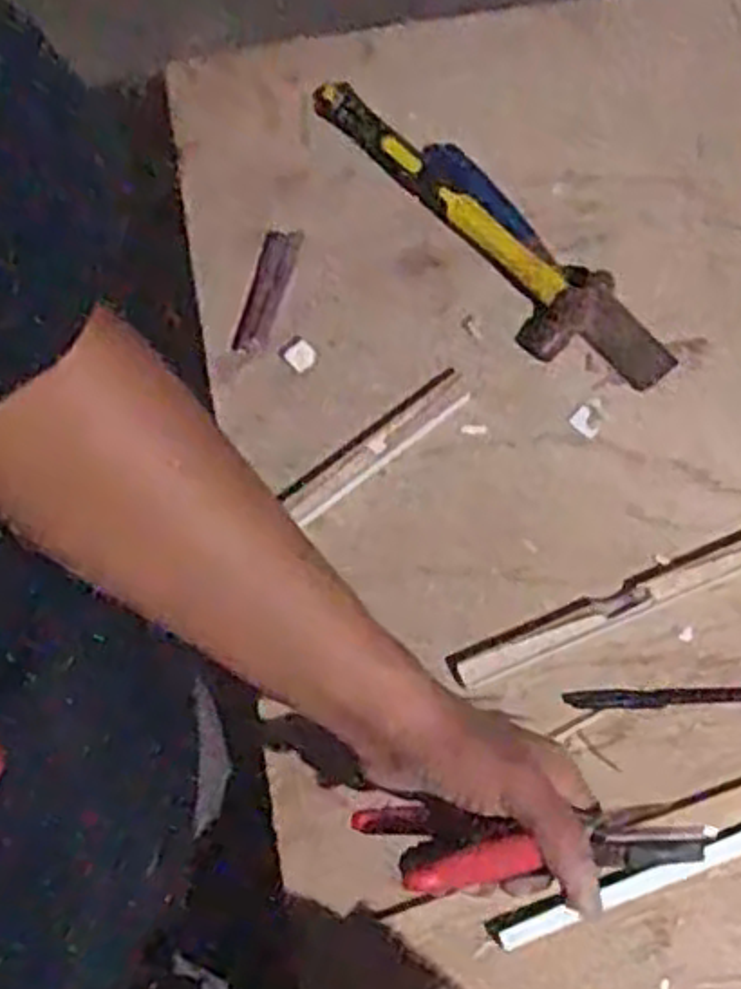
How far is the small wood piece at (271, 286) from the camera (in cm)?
83.8
